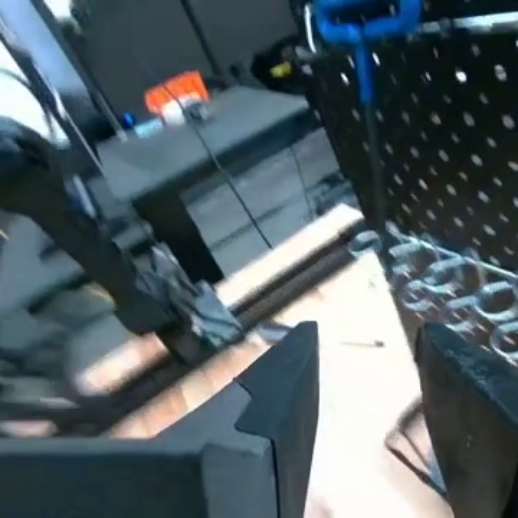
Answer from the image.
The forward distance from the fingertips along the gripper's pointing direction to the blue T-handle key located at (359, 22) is 7.3 inches.
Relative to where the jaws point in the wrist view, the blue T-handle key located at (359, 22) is 3.5 inches up.
